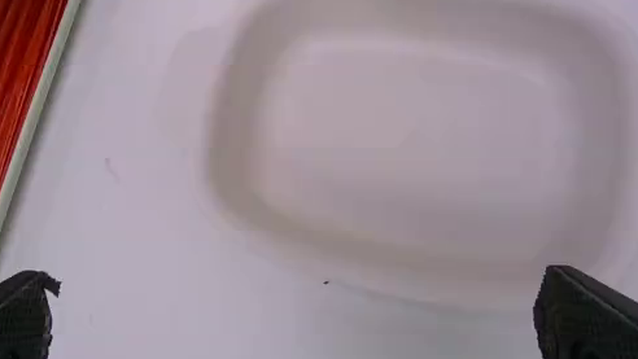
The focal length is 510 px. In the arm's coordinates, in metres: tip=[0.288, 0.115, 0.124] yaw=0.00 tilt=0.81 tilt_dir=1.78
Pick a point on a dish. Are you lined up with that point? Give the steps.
Dish: pixel (422, 131)
Where the gripper would land if it went straight down: (366, 293)
Error right in the picture ≈ 0.029 m
Error up in the picture ≈ 0.078 m
Picture right, in the arm's axes = (cos(yaw), sin(yaw)) = (cos(0.00), sin(0.00)) = (1.000, 0.000)
Picture up, in the arm's axes = (-sin(yaw), cos(yaw)) = (0.000, 1.000)
Move = error right × picture right + error up × picture up = 0.029 × (1.000, 0.000) + 0.078 × (0.000, 1.000) = (0.029, 0.078) m
Target = tip + move = (0.288, 0.115) + (0.029, 0.078) = (0.317, 0.193) m
Distance to move = √(0.029² + 0.078²) = 0.083 m
Lined up (within 0.02 m)? 0.083 ≥ 0.02, so no
